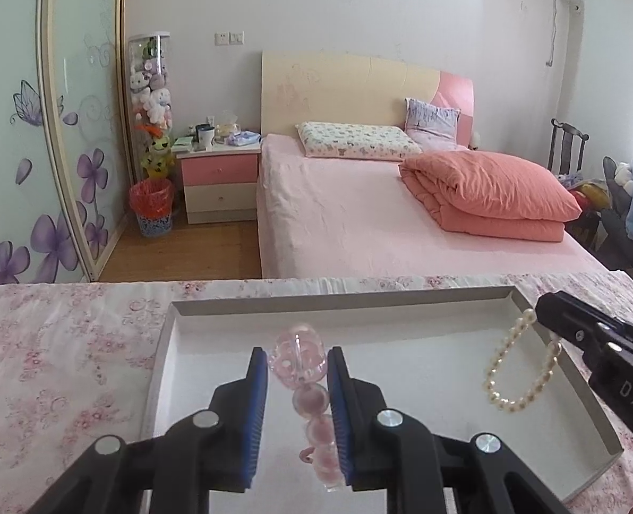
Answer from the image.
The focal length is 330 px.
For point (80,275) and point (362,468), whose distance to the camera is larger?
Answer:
Point (80,275)
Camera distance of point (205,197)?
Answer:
1.78 m
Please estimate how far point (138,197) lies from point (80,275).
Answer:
0.54 m
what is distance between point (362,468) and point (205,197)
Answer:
1.87 m
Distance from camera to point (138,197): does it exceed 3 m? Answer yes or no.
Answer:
No
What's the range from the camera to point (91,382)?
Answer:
0.19 m
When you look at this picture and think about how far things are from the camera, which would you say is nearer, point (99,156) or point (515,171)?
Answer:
Point (515,171)
